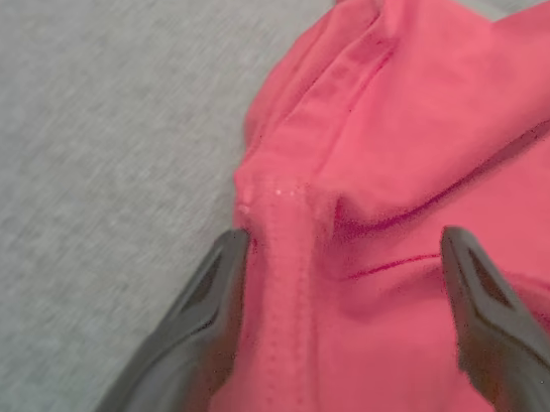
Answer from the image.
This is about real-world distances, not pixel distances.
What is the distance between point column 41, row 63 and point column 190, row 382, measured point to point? Just about 12.6cm.
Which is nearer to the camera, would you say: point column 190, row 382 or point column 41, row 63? Point column 190, row 382, I think.
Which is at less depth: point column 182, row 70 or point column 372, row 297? Point column 372, row 297 is closest.
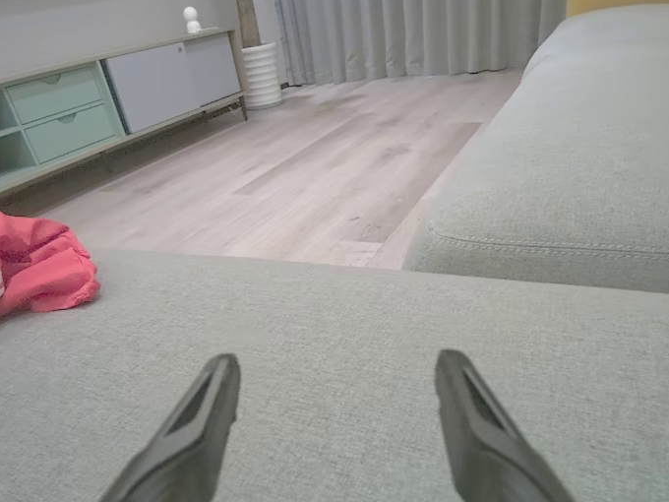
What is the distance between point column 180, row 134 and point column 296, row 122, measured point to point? Just about 72.4cm.
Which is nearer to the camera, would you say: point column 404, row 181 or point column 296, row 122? Point column 404, row 181, I think.
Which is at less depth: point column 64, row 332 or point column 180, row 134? Point column 64, row 332 is closest.
